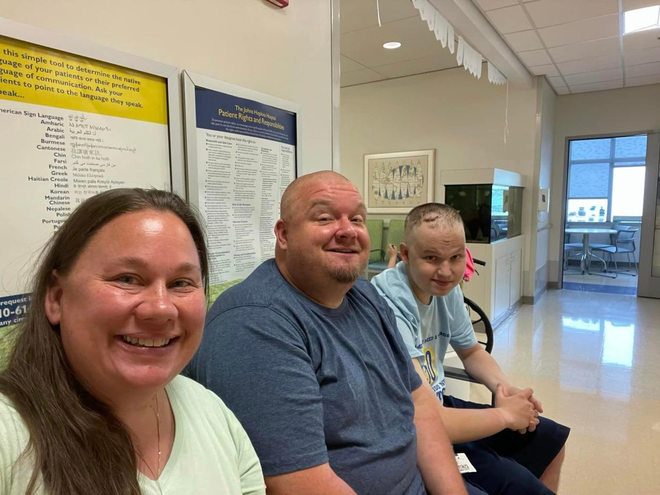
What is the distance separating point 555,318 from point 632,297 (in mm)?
1991

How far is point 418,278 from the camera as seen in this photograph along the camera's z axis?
1.58 m

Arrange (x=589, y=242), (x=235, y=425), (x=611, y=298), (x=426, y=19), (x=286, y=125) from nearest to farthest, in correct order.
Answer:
1. (x=235, y=425)
2. (x=286, y=125)
3. (x=426, y=19)
4. (x=611, y=298)
5. (x=589, y=242)

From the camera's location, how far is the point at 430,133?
578 centimetres

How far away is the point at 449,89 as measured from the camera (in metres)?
5.59

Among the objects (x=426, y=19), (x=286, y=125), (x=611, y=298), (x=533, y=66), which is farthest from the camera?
(x=611, y=298)

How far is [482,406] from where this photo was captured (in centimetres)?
174

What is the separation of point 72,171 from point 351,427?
2.86 feet

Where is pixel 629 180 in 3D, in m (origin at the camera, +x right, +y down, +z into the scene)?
(6.24, -1.39, 8.77)

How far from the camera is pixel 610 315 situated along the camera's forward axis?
5066 millimetres

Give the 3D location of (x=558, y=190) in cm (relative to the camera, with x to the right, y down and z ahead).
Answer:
(345, -86, 638)

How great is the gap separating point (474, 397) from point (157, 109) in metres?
2.80

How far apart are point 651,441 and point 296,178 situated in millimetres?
2562

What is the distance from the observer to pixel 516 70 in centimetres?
485

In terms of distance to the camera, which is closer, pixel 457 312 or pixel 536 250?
pixel 457 312

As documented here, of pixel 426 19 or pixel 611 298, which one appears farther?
pixel 611 298

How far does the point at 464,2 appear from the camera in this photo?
3.37 metres

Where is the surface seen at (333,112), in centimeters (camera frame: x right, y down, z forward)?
(2, -58, 181)

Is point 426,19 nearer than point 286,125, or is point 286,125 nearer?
point 286,125

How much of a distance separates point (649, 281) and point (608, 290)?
2.07ft

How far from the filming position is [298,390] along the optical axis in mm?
911

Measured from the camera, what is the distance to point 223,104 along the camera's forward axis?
1298 millimetres

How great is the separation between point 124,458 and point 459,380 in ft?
5.79
